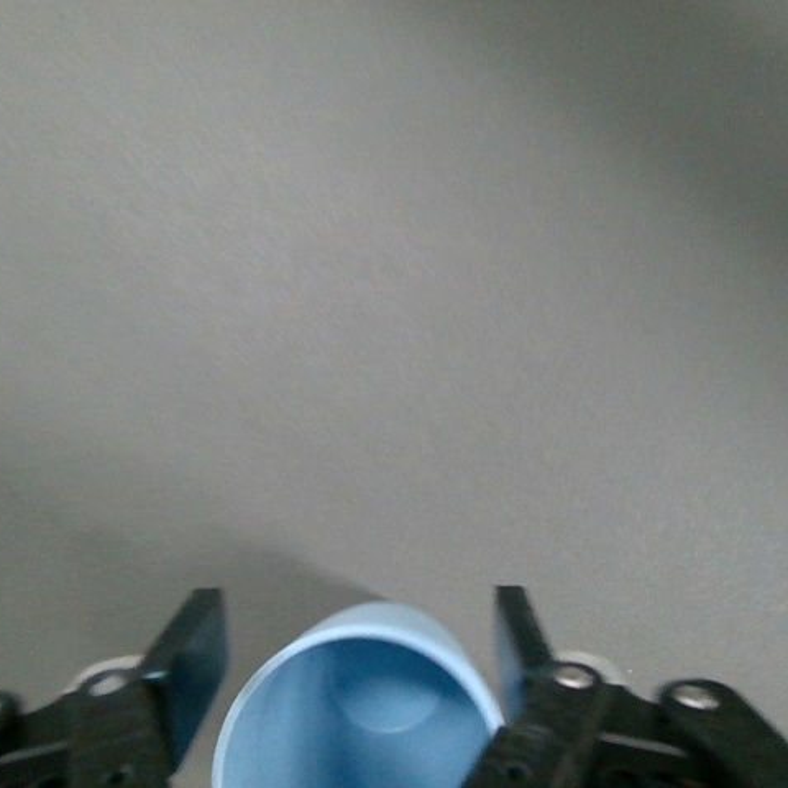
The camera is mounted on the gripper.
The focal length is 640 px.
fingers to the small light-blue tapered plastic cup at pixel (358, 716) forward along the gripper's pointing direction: 0.095 meters
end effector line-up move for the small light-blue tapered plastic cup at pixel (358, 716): left: 0.007 meters and down: 0.079 meters
